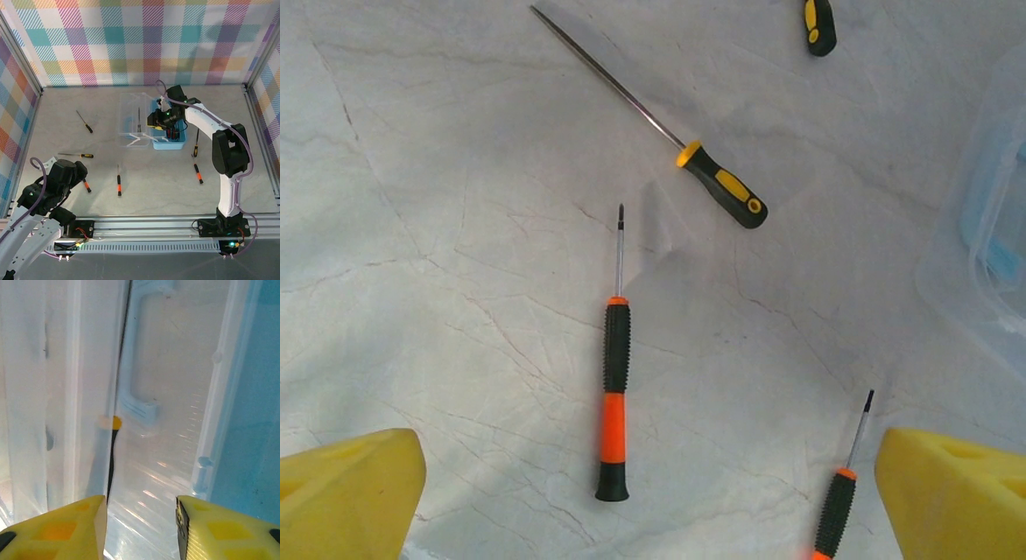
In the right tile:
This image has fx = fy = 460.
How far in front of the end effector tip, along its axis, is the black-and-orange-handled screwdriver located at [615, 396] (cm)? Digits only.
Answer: 10.4
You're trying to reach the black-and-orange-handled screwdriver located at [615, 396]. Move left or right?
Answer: left
